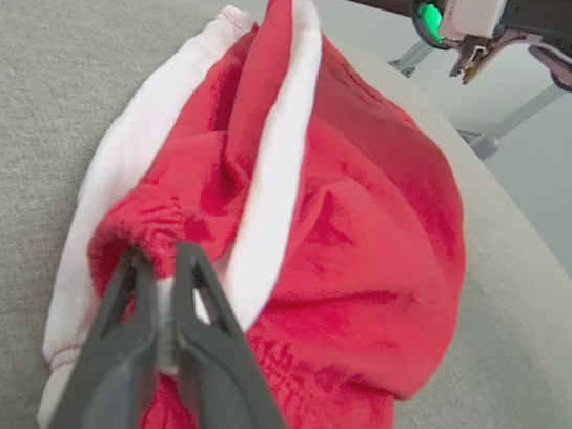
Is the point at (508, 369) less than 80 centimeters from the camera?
yep

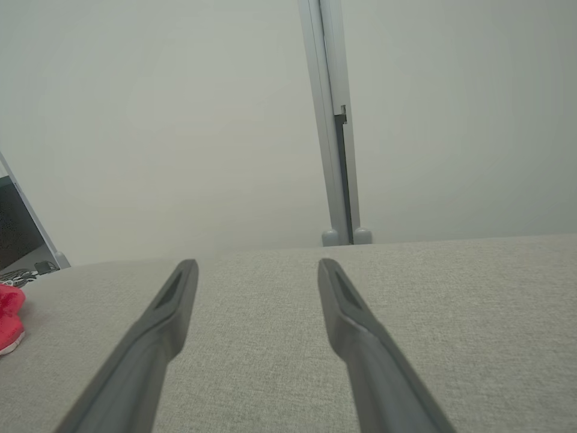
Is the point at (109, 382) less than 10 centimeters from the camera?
yep

